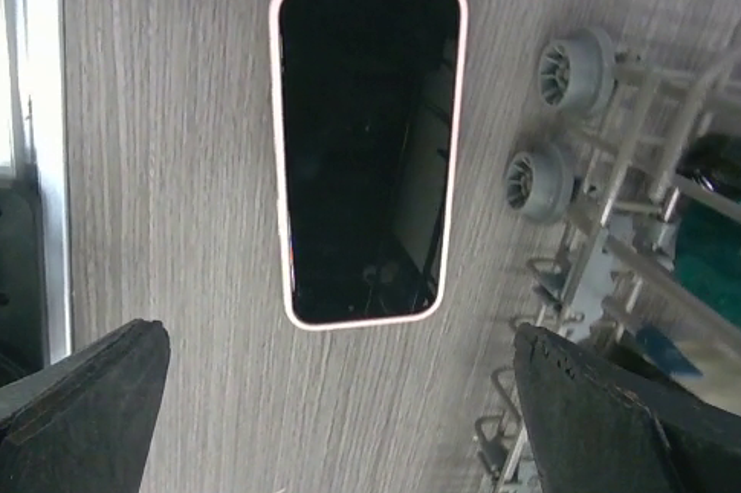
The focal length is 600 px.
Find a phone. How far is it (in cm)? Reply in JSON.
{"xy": [367, 46], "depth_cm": 23.0}
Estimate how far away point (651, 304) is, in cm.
27.5
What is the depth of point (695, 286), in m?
0.247
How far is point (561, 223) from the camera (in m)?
0.290
